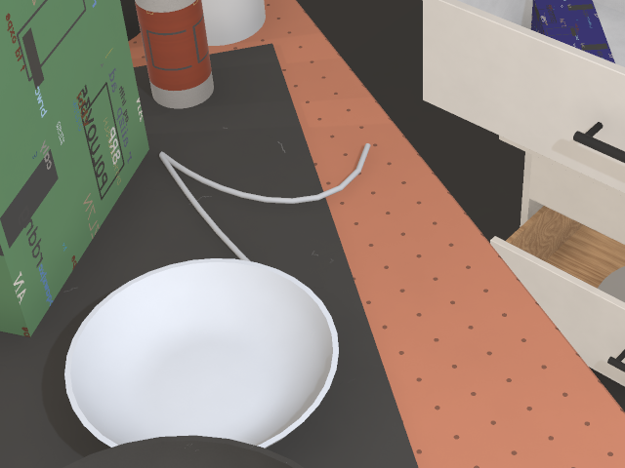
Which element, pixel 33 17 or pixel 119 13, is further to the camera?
pixel 119 13

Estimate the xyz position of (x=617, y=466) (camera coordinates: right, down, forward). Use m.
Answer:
(0.149, 0.114, 0.604)

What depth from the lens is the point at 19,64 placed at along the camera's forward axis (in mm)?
629

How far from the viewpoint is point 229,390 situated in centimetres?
64.7

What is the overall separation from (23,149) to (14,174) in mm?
15

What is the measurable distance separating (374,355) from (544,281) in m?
1.14

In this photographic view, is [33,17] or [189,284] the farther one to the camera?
[189,284]

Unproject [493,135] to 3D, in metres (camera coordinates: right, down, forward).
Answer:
(0.328, -0.179, 2.236)

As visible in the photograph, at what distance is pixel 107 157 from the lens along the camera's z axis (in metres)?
0.75

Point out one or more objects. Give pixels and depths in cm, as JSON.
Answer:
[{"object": "bowl", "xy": [202, 355], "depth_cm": 66.6}]

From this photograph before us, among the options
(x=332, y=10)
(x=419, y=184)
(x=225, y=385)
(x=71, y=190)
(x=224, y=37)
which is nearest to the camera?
(x=225, y=385)

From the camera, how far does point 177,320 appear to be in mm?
681

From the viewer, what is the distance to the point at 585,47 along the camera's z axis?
1423 millimetres

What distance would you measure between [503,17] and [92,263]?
919mm

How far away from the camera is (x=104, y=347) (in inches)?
25.94

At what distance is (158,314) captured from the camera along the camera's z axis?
2.230 feet

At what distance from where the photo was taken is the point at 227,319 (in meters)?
0.68

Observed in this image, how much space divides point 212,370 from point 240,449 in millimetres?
103
